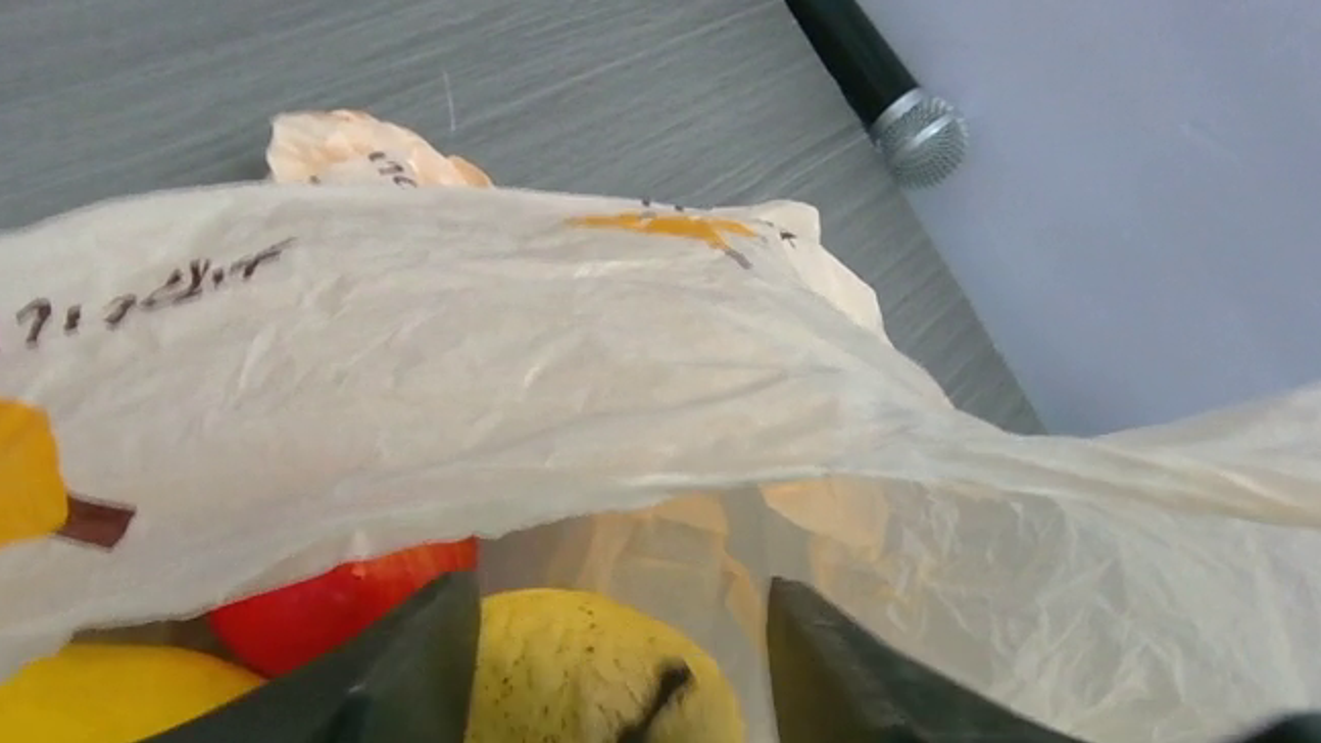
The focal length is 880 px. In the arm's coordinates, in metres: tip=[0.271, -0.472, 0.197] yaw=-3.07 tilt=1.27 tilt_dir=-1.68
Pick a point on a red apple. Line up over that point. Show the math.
Red apple: at (331, 603)
Where the gripper would land: (358, 704)
Offset right in the picture ≈ -0.026 m
Offset up in the picture ≈ 0.017 m
Picture right, in the arm's axes = (cos(yaw), sin(yaw)) = (cos(-3.07), sin(-3.07)) = (-0.997, -0.072)
Picture up, in the arm's axes = (-sin(yaw), cos(yaw)) = (0.072, -0.997)
Move = offset right · picture right + offset up · picture up = -0.026 · (-0.997, -0.072) + 0.017 · (0.072, -0.997) = (0.027, -0.015) m
Goal = tip + move = (0.271, -0.472) + (0.027, -0.015) = (0.298, -0.487) m
Length of the move = √(0.027² + (-0.015)²) = 0.031 m
Lined up before the move (within 0.02 m)? 0.031 ≥ 0.02, so no
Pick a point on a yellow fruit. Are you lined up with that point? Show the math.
Yellow fruit: at (76, 705)
Where the gripper would land: (358, 704)
Offset right in the picture ≈ -0.079 m
Offset up in the picture ≈ -0.010 m
Picture right, in the arm's axes = (cos(yaw), sin(yaw)) = (cos(-3.07), sin(-3.07)) = (-0.997, -0.072)
Picture up, in the arm's axes = (-sin(yaw), cos(yaw)) = (0.072, -0.997)
Move = offset right · picture right + offset up · picture up = -0.079 · (-0.997, -0.072) + (-0.010) · (0.072, -0.997) = (0.078, 0.016) m
Goal = tip + move = (0.271, -0.472) + (0.078, 0.016) = (0.349, -0.456) m
Length of the move = √(0.078² + 0.016²) = 0.080 m
Lined up (within 0.02 m)? 0.080 ≥ 0.02, so no
